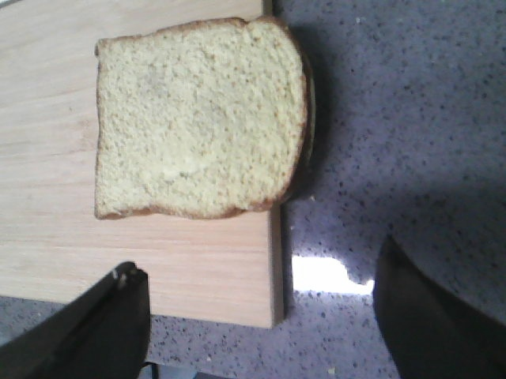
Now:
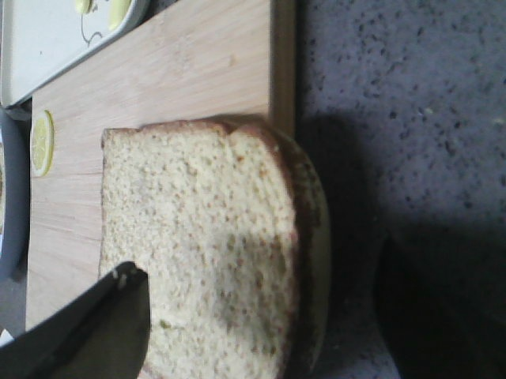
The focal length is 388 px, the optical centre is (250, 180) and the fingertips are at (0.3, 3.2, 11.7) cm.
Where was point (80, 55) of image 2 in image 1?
out of view
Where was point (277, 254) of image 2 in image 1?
[289, 93]
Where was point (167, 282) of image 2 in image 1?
[188, 140]
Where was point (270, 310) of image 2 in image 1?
[286, 127]
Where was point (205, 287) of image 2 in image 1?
[229, 132]
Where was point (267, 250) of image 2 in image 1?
[281, 92]
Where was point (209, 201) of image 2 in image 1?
[229, 73]
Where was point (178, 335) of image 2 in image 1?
[204, 172]
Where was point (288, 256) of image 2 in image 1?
[299, 91]
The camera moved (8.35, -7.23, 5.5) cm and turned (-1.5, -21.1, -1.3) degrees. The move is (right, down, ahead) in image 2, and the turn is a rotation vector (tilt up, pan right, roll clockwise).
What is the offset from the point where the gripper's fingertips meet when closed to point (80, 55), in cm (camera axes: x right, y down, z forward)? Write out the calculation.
In image 1: out of view, so can't triangulate
Depth ≈ 30.5 cm
Right of the camera ≈ -13.2 cm
Down from the camera ≈ -9.7 cm
From the fingertips = (right, down, depth) - fingertips = (-13.2, -9.7, 30.5) - (0.3, 3.2, 11.7) = (-13.5, -12.9, 18.8) cm
Is that point where the fingertips would close? no
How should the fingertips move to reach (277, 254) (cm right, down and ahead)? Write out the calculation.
In image 1: (289, 93)
Lens distortion: small
Corrected for the turn = (289, 93) rotated by (1.5, 21.1, 1.3) degrees = (450, 74)
Disparity in y = 74 - 254 = -180 px
Pixels from centre = 74 - 180 = -106 px
Depth = (focal length × move down - pixels from centre × move ahead) / disparity = (388 × (-7.23) - (-106) × 5.5) / (-180) = (-2805.24 - (-583)) / (-180) = -2222.24 / (-180) = 12.3 cm
Right of the camera = (x - centre x) × depth / focal length = (277 - 250) × 12.3 / 388 = 0.9 cm
Down from the camera = (y - centre y) × depth / focal length = (254 - 180) × 12.3 / 388 = 2.3 cm
From the fingertips = (right, down, depth) - fingertips = (0.9, 2.3, 12.3) - (0.3, 3.2, 11.7) = (0.6, -0.9, 0.6) cm
Is that point where the fingertips would close? maybe
